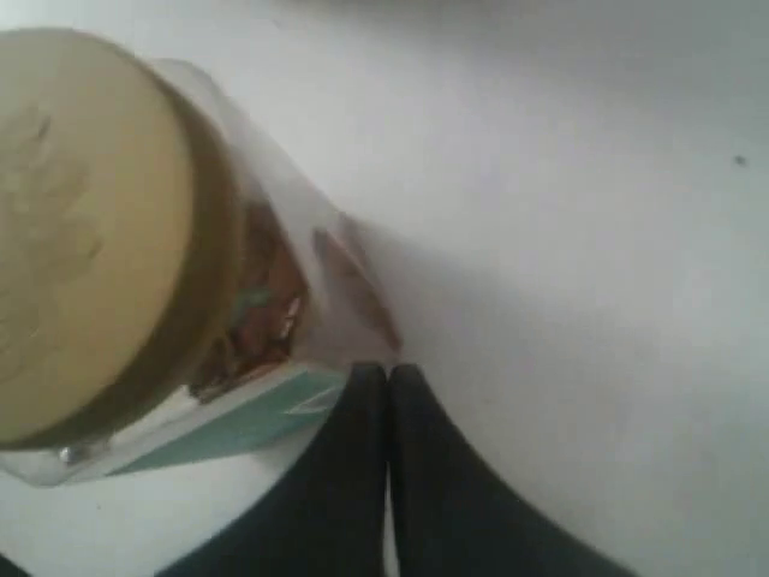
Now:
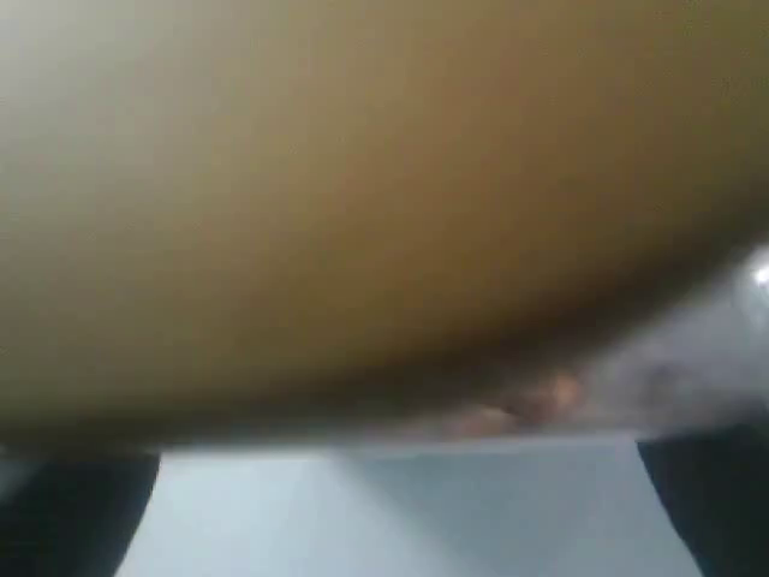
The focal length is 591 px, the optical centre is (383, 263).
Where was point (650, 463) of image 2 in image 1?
on the gripper
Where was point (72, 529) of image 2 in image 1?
on the gripper
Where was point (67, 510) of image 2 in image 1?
on the gripper
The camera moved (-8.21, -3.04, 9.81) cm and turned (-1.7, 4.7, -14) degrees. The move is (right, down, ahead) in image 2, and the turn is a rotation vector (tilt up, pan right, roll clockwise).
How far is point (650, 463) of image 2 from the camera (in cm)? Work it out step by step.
Match in image 1: it moves with the camera, so can't triangulate
Depth ~ 9.0 cm
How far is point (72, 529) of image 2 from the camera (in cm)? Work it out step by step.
Match in image 1: it moves with the camera, so can't triangulate
Depth ~ 7.5 cm
